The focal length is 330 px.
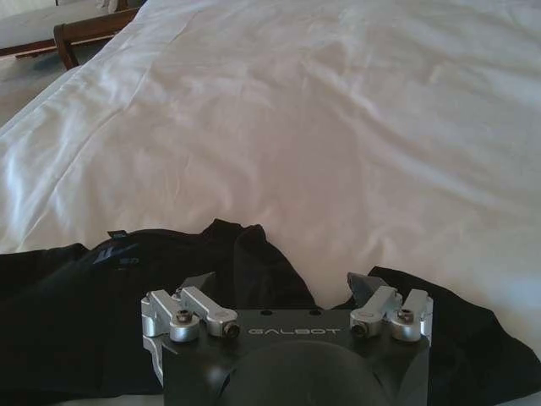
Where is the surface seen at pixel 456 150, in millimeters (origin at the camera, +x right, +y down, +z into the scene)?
(209, -60, 366)

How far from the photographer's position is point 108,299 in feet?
0.853

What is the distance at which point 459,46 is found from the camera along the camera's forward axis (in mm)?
494

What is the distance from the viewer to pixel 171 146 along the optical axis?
18.33 inches

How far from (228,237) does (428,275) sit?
0.596ft

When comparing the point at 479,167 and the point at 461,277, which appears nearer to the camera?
the point at 461,277

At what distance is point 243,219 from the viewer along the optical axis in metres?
0.355

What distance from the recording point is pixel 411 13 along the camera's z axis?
0.592m

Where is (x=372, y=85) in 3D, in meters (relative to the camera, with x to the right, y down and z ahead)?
(0.151, -0.171, 0.477)

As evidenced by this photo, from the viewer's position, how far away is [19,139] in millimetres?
602

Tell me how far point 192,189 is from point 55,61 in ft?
12.131

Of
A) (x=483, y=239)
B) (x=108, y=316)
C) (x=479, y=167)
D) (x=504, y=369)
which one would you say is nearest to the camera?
(x=504, y=369)

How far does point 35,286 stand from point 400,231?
0.326 m

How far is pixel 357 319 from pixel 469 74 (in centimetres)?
45.3

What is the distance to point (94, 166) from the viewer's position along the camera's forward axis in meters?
0.461

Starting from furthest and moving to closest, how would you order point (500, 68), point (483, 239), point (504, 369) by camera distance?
point (500, 68) > point (483, 239) > point (504, 369)

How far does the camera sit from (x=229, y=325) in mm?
127

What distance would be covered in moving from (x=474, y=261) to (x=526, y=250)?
42 millimetres

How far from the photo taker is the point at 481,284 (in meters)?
0.258

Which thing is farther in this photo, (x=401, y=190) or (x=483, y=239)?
(x=401, y=190)

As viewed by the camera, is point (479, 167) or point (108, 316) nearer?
point (108, 316)

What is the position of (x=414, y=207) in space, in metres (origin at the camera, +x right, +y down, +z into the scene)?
(0.145, 0.003, 0.325)

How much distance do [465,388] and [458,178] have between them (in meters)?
0.209
